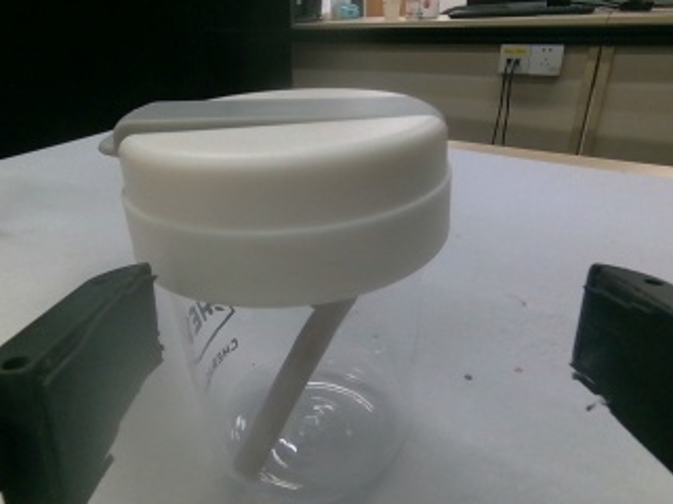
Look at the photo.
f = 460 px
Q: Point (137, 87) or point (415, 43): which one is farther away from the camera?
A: point (415, 43)
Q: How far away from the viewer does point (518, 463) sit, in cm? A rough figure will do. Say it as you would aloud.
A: fifteen centimetres
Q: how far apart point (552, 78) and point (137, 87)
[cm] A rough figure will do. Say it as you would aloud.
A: one hundred fifteen centimetres
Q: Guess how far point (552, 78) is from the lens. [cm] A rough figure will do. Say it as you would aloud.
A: one hundred thirty-five centimetres
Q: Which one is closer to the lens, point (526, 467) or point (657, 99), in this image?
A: point (526, 467)
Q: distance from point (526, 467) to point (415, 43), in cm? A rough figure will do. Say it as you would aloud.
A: one hundred fifty-five centimetres
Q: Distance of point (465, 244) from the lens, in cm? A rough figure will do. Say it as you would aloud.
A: twenty-nine centimetres
